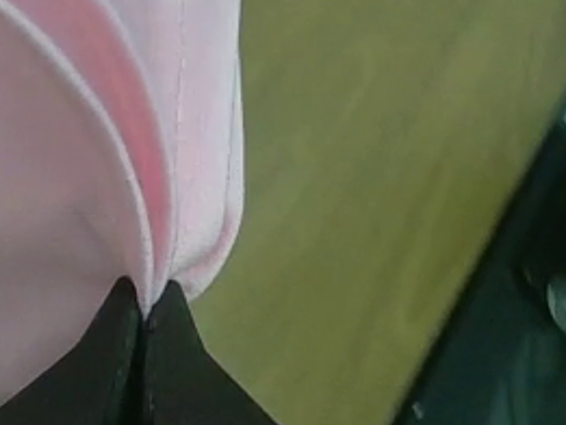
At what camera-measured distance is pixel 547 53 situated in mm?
504

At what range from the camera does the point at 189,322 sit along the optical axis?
0.395 feet

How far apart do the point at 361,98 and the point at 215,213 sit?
0.841 ft

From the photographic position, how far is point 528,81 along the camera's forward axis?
1.597 feet

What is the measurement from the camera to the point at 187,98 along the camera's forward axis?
0.162 m

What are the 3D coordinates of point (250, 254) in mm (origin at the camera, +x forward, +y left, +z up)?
(347, 14, -17)

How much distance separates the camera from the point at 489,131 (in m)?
0.458

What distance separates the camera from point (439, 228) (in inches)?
16.56

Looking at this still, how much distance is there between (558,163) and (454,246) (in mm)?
97

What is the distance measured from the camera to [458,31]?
0.458m

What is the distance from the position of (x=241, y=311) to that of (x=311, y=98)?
0.104m

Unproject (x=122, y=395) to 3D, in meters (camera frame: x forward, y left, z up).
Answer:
(0.093, 0.018, -0.020)

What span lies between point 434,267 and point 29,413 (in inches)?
13.46

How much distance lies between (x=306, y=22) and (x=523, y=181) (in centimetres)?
15.8

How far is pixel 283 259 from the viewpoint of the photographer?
0.357 metres

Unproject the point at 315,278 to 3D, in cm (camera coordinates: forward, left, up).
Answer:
(36.7, -1.3, -2.8)

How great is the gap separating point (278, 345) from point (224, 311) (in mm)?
29

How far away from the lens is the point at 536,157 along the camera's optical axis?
0.480 metres
